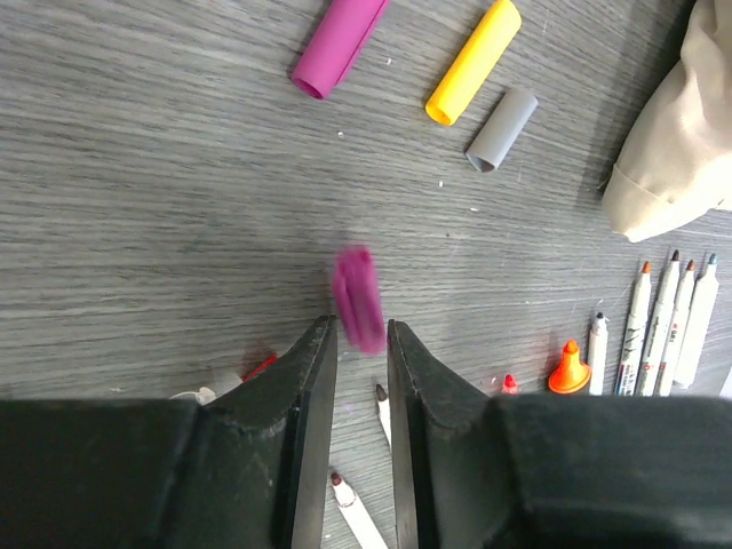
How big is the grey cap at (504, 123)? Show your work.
True span ~ 3.1 cm
Edges: (476, 168), (525, 92)
Span in pixels = sqrt((525 - 476)**2 + (168 - 92)**2) = 90 px
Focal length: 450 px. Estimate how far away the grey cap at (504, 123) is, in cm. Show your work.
Distance = focal length * true span / span in pixels = 450 * 3.1 / 90 = 15.5 cm
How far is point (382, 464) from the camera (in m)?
0.194
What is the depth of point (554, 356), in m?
0.244
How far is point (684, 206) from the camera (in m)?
0.189
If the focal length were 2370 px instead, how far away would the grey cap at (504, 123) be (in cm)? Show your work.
Distance = focal length * true span / span in pixels = 2370 * 3.1 / 90 = 81.6 cm
